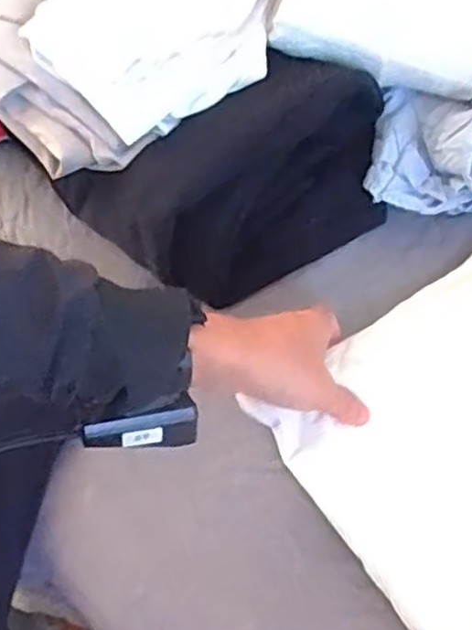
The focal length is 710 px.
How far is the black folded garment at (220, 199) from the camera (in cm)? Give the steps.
Opposite edges: (108, 240), (376, 86)
True size ≈ 23.2 cm
Size in pixels = √((376 - 108)² + (240 - 86)²) = 309 px
Distance = focal length × true size / size in pixels = 710 × 23.2 / 309 = 53.3 cm
